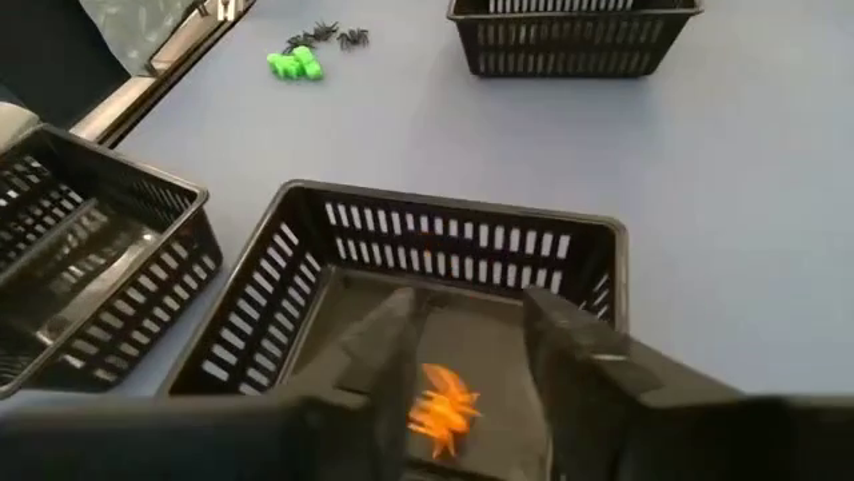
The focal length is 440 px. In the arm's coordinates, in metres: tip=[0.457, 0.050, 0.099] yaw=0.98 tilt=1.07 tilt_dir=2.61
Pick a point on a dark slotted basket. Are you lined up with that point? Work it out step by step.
Dark slotted basket: pixel (111, 258)
Spot straight below the gripper: (475, 432)
Offset right in the image ~ -0.216 m
Offset up in the image ~ 0.107 m
Image right, in the arm's axes = (cos(yaw), sin(yaw)) = (cos(0.98), sin(0.98)) = (0.557, 0.830)
Image up, in the arm's axes = (-sin(yaw), cos(yaw)) = (-0.830, 0.557)
Move = offset right * image right + offset up * image up = -0.216 * (0.557, 0.830) + 0.107 * (-0.830, 0.557) = (-0.209, -0.120) m
Target = tip + move = (0.457, 0.050) + (-0.209, -0.120) = (0.248, -0.070) m
Length of the move = sqrt((-0.209)**2 + (-0.120)**2) = 0.241 m
Lined up (within 0.02 m)? 0.241 >= 0.02, so no
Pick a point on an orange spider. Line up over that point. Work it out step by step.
Orange spider: pixel (443, 412)
Spot straight below the gripper: (475, 432)
Offset right in the image ~ -0.013 m
Offset up in the image ~ 0.007 m
Image right, in the arm's axes = (cos(yaw), sin(yaw)) = (cos(0.98), sin(0.98)) = (0.557, 0.830)
Image up, in the arm's axes = (-sin(yaw), cos(yaw)) = (-0.830, 0.557)
Move = offset right * image right + offset up * image up = -0.013 * (0.557, 0.830) + 0.007 * (-0.830, 0.557) = (-0.013, -0.007) m
Target = tip + move = (0.457, 0.050) + (-0.013, -0.007) = (0.444, 0.043) m
Length of the move = sqrt((-0.013)**2 + (-0.007)**2) = 0.015 m
Lined up before moving (within 0.02 m)? 0.015 < 0.02, so yes
